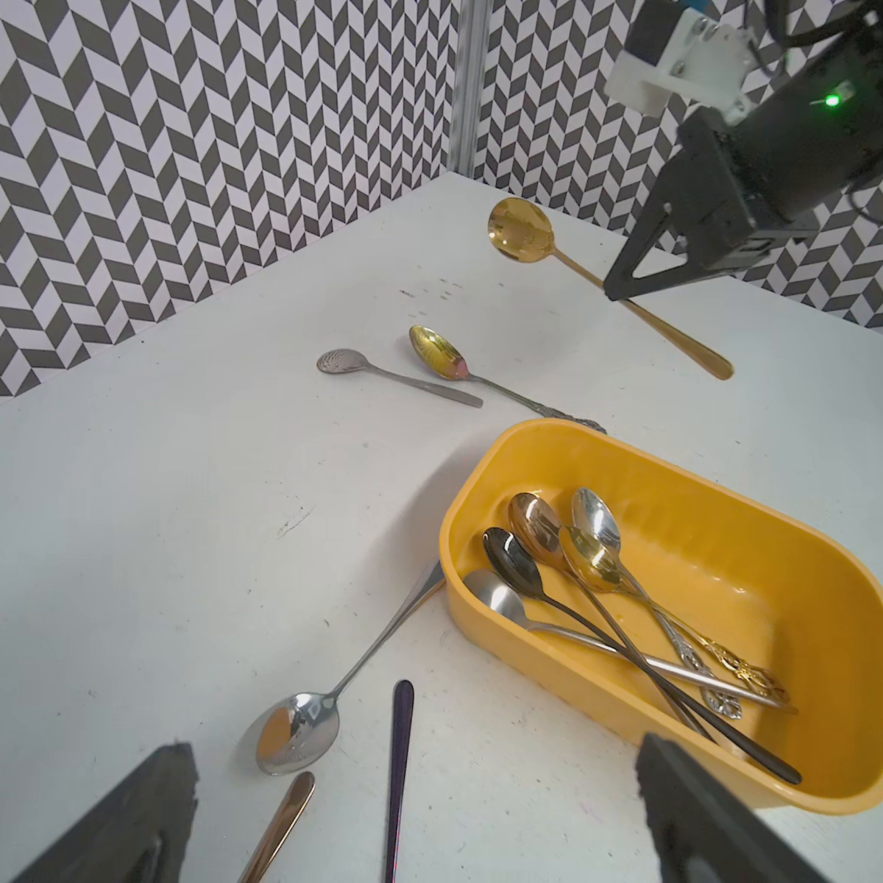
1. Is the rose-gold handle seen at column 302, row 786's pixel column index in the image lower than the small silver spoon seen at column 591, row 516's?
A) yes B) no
A
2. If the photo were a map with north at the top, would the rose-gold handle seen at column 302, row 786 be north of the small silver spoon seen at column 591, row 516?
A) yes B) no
B
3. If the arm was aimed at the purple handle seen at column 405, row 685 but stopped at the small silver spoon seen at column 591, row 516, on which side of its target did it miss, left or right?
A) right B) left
A
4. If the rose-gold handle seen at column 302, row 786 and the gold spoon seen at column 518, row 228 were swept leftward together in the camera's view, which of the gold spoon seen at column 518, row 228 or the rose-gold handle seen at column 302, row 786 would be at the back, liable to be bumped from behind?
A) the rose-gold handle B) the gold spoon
B
